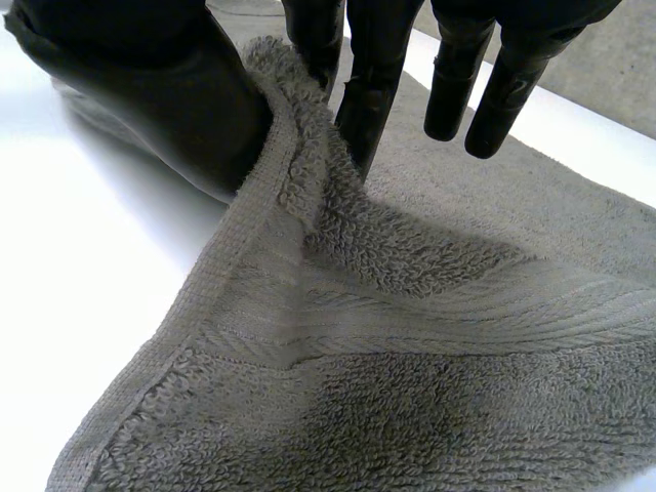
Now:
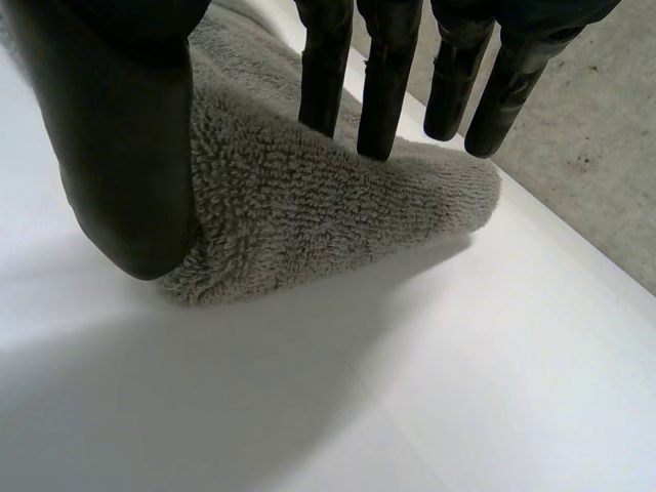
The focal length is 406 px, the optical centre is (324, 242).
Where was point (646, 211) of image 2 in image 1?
out of view
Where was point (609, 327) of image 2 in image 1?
out of view
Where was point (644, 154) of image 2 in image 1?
out of view
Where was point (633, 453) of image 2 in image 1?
out of view
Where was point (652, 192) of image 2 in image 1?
out of view
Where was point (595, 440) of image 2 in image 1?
out of view
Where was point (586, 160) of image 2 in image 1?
out of view
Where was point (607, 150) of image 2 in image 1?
out of view
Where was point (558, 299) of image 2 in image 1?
out of view
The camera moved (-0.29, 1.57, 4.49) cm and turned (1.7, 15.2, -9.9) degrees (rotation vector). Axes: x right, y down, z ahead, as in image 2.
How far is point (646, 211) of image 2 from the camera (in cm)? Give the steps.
Same point in image 1: out of view, so can't triangulate
Depth ≈ 50.8 cm
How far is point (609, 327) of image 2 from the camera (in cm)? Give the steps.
Same point in image 1: out of view, so can't triangulate
Depth ≈ 43.2 cm
